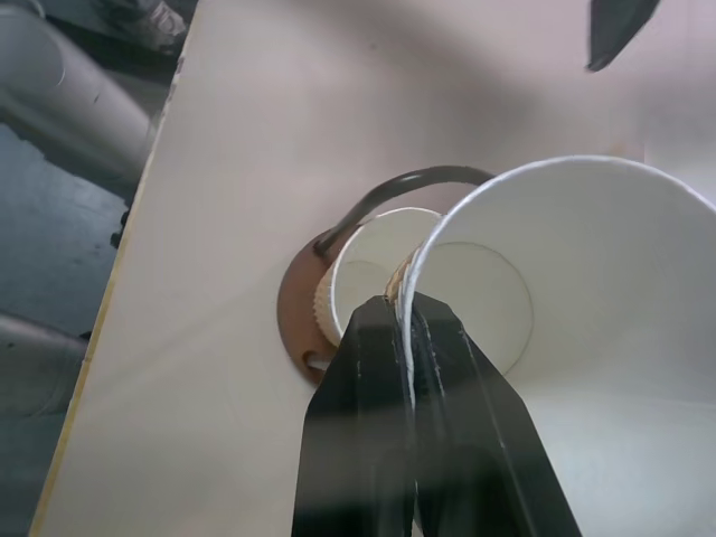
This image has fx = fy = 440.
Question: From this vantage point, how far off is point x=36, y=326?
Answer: ~41.8 centimeters

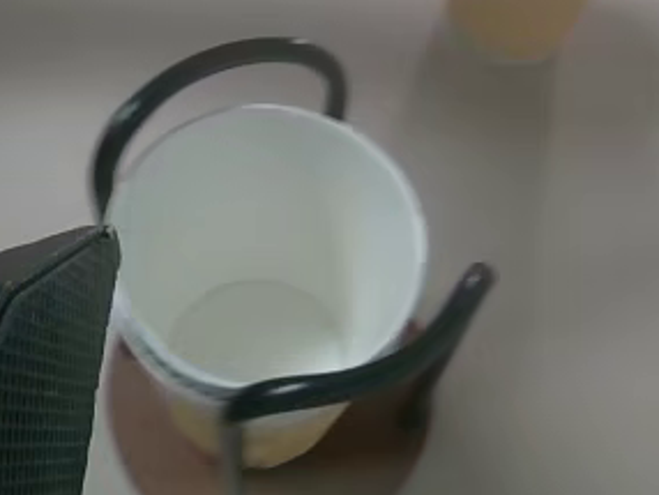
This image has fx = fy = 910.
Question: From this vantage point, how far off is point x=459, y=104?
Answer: ~36.3 centimeters

